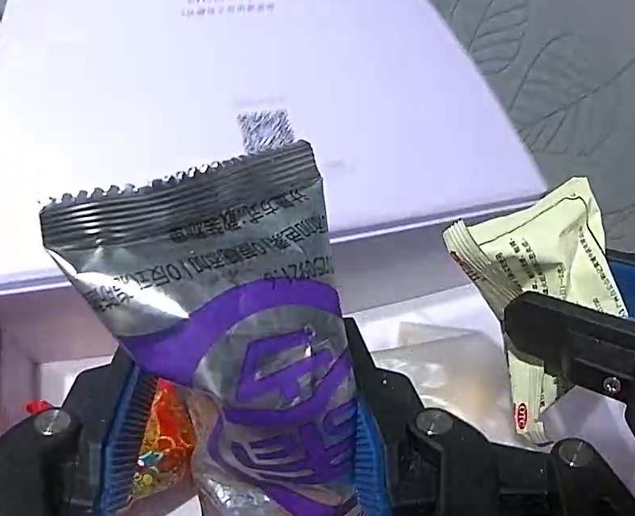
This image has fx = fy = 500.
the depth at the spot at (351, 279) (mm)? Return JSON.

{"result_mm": 186}

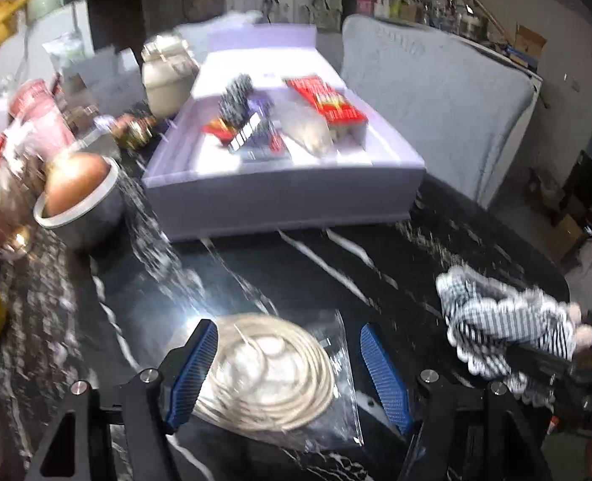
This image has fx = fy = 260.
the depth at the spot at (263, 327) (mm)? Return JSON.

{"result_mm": 149}

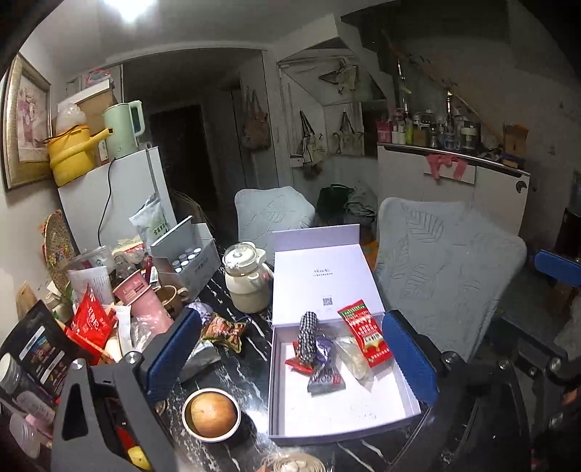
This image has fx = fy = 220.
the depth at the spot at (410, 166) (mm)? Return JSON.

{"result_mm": 1331}

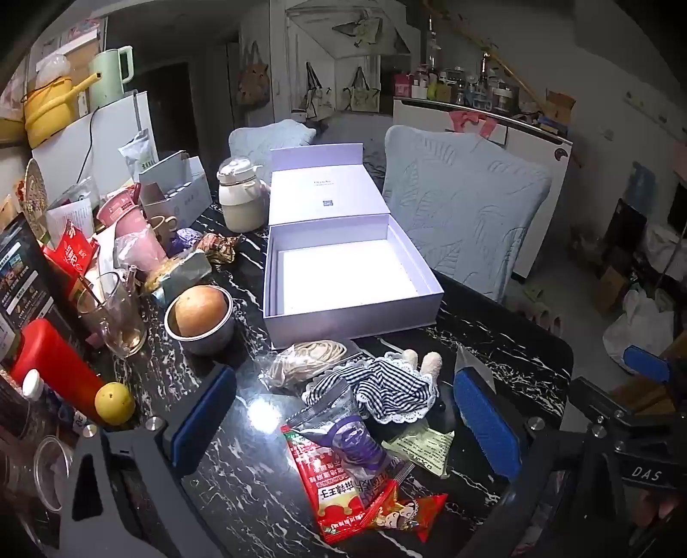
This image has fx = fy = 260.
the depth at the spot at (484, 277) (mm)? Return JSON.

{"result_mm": 579}

